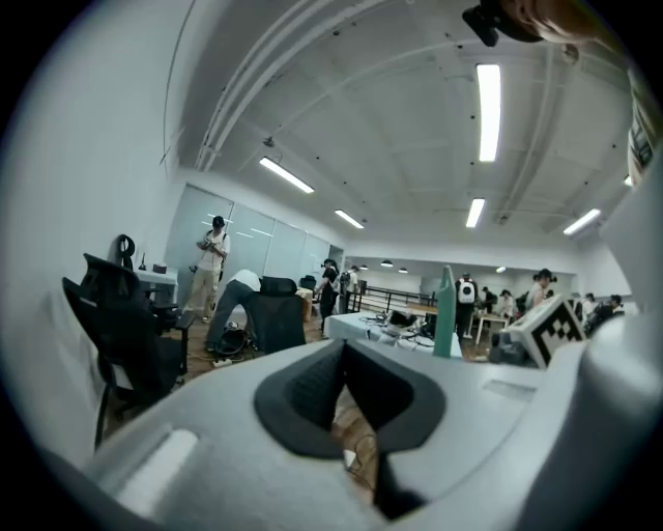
Query: Find the depth of the point at (238, 315).
a: 4.9 m b: 1.7 m c: 2.9 m
Result: c
Query: So is the point at (196, 292) further from the camera than 0.9 m, would you say?
a: No b: Yes
Result: b
Query: Which one is more distant from the lens: the point at (437, 130) or the point at (288, 194)?
a: the point at (437, 130) b: the point at (288, 194)
Result: b
Query: Determine whether the point at (313, 144) or the point at (409, 245) is closer to the camera.
a: the point at (313, 144) b: the point at (409, 245)
Result: a
Query: From this vantage point, how far off is the point at (317, 164)?
a: 3.3 m b: 7.1 m
Result: a
